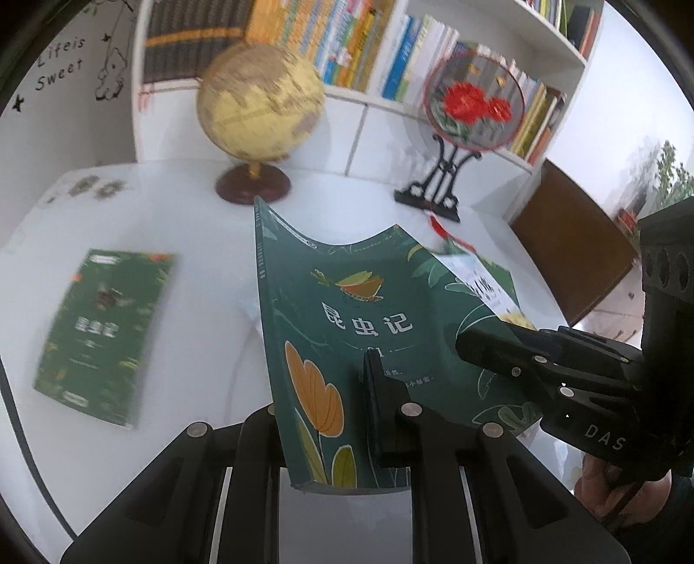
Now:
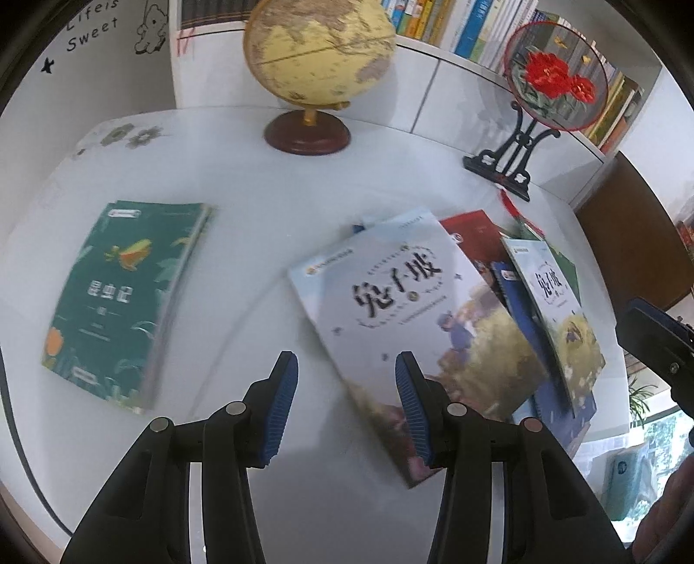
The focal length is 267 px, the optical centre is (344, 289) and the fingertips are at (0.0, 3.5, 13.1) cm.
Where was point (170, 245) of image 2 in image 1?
[146, 287]
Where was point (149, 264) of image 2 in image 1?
[129, 304]
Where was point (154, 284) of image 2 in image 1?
[134, 320]
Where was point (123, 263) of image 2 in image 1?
[106, 302]
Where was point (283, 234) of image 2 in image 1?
[237, 276]
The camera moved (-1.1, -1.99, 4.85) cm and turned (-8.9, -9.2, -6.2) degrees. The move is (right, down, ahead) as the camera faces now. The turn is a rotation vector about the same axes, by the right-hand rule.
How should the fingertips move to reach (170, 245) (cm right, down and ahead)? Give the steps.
In image 1: (146, 287)
Lens distortion: too large to triangulate
Depth ≈ 22.3 cm
Right of the camera ≈ -17.3 cm
Down from the camera ≈ -4.4 cm
From the fingertips = (right, down, depth) - fingertips = (-17.3, -4.4, 22.3) - (0.0, 3.5, 13.1) = (-17.3, -7.9, 9.2) cm
Between the fingers? no
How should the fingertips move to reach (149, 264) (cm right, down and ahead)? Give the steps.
In image 1: (129, 304)
Lens distortion: too large to triangulate
Depth ≈ 20.8 cm
Right of the camera ≈ -18.9 cm
Down from the camera ≈ -2.4 cm
From the fingertips = (right, down, depth) - fingertips = (-18.9, -2.4, 20.8) - (0.0, 3.5, 13.1) = (-18.9, -5.9, 7.7) cm
Between the fingers? no
